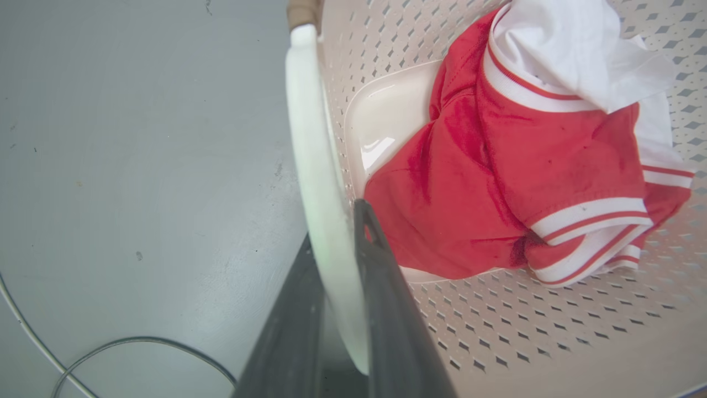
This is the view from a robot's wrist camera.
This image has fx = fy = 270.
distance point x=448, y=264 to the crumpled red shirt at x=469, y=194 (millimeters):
69
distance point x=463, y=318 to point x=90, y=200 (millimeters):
436
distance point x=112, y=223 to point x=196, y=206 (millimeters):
124
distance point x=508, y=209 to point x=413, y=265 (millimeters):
99
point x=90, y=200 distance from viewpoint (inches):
12.7
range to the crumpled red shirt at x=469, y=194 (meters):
0.228
